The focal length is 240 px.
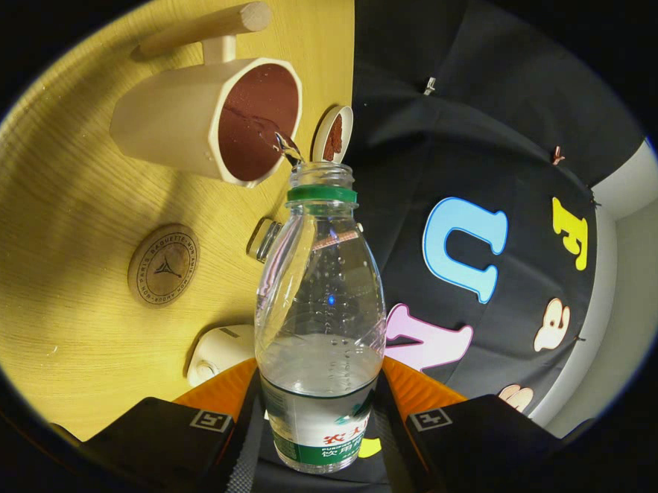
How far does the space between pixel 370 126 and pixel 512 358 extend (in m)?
1.09

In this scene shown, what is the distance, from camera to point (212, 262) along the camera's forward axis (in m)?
0.29

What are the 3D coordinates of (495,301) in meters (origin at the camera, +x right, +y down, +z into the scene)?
(0.524, 0.194, 0.621)

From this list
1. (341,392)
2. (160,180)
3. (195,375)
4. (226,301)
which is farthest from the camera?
(226,301)

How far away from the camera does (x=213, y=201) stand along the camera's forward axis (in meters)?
0.26

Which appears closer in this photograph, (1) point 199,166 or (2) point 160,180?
(1) point 199,166

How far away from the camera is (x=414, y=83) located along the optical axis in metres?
0.74

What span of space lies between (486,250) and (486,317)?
24.0 cm

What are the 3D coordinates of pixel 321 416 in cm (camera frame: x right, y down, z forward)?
(-0.3, 8.9, 8.5)

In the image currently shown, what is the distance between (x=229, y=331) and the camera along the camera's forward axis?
1.025 feet

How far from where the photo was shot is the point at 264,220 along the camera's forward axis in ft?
1.33

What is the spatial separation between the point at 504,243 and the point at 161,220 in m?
0.88

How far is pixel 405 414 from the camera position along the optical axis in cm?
7.1

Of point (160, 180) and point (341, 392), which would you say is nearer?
point (341, 392)

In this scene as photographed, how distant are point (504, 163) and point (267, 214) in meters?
0.93

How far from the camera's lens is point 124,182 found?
138mm

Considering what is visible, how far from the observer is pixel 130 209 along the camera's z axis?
6.00 inches
